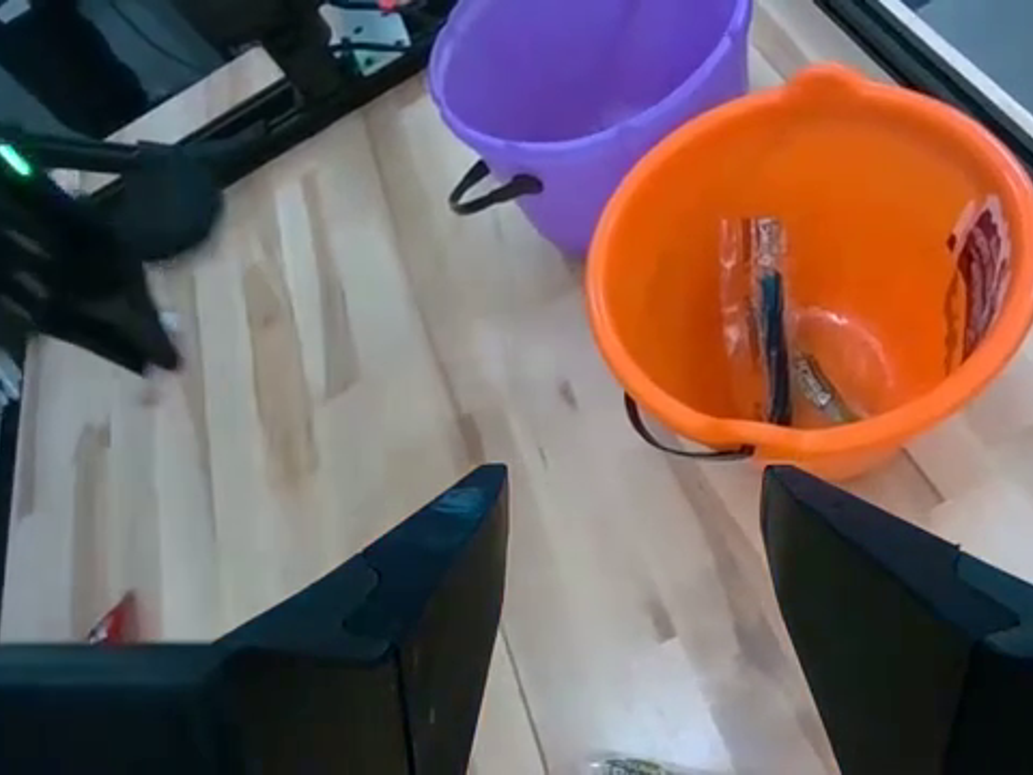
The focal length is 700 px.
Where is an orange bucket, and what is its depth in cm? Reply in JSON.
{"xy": [816, 257], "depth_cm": 35.7}
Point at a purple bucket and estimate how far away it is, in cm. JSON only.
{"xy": [577, 87], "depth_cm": 47.4}
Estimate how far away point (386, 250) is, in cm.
53.5
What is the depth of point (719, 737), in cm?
32.3
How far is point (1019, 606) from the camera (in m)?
0.064
